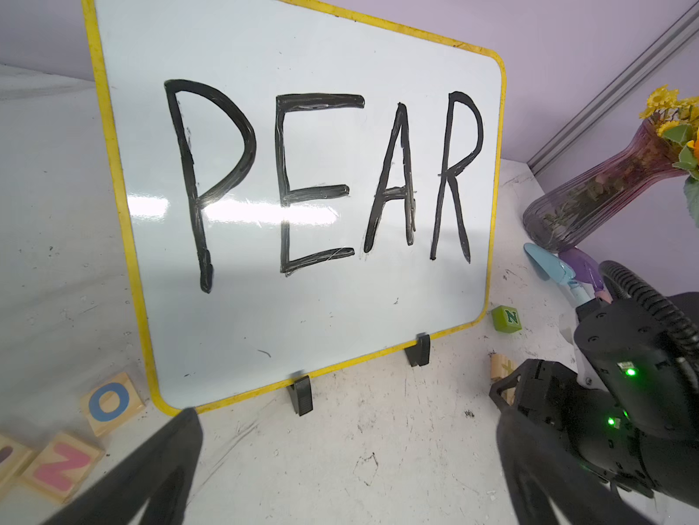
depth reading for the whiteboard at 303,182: 0.234 m
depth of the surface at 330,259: 0.257 m
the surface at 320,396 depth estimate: 0.285 m
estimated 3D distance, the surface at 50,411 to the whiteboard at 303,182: 0.239 m
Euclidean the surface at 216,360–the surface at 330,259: 0.116 m
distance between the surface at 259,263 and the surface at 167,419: 0.137 m
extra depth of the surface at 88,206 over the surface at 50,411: 0.074 m
